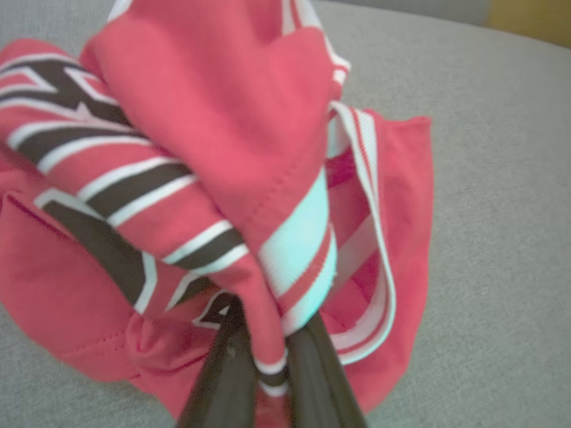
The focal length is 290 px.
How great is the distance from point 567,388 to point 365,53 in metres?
0.346

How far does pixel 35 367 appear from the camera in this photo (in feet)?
0.435

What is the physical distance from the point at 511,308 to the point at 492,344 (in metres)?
0.044

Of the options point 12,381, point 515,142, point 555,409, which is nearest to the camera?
point 12,381

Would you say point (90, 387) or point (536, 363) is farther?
point (536, 363)

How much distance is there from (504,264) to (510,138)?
0.514 feet

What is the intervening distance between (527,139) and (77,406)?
1.516ft

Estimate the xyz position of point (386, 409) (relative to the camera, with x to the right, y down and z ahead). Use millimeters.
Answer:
(62, 119, 183)

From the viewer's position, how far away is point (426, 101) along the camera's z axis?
31.0cm

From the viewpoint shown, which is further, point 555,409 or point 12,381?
point 555,409

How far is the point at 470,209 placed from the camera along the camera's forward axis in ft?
0.940

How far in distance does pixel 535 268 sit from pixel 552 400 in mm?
111

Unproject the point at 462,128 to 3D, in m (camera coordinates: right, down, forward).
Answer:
(0.186, -0.091, 0.321)

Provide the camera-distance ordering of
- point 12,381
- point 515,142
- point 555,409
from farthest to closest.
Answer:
point 515,142 > point 555,409 > point 12,381

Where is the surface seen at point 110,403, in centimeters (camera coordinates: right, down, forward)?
(-8.3, 9.1, 13.5)

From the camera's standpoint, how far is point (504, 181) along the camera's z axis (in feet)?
1.051

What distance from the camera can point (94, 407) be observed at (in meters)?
0.133

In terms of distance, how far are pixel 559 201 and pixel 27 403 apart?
491mm

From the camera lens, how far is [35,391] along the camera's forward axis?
12.9 centimetres

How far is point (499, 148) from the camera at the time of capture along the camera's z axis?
0.337 meters

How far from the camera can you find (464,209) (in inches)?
11.17

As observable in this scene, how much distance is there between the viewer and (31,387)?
0.129 metres
